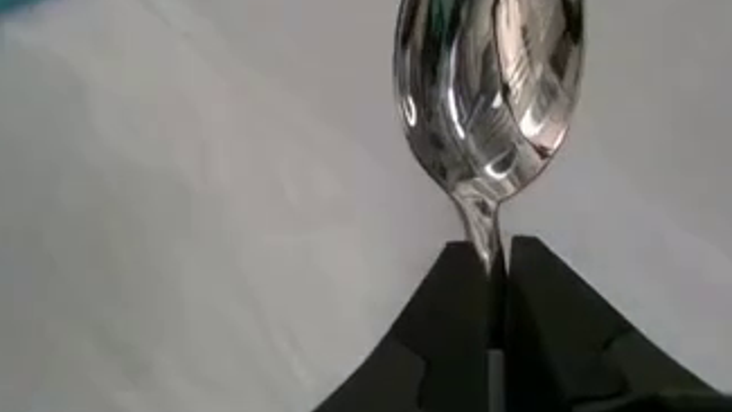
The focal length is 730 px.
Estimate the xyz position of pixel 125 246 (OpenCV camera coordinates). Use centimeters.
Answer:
(-6.1, 1.0, 18.9)

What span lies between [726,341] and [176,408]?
12.3cm

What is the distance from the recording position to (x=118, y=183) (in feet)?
0.65

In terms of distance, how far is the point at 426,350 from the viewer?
0.07 metres

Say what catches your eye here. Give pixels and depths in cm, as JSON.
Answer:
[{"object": "small shiny spoon", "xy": [492, 30], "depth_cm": 10.5}]

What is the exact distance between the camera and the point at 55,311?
0.602 ft

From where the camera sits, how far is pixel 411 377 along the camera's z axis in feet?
0.22

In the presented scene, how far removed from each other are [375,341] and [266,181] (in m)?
0.05

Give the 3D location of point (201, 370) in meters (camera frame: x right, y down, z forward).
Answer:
(-0.038, 0.037, 0.172)

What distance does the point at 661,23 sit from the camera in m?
0.20

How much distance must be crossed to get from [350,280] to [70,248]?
73 mm

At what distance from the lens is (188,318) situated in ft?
0.58

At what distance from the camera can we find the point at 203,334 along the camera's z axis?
176mm

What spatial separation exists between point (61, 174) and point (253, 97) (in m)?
0.06

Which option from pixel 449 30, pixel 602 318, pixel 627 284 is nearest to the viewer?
pixel 602 318

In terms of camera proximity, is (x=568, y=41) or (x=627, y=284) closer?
(x=568, y=41)

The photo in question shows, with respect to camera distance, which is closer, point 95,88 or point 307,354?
point 307,354

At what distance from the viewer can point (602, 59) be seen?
0.636ft
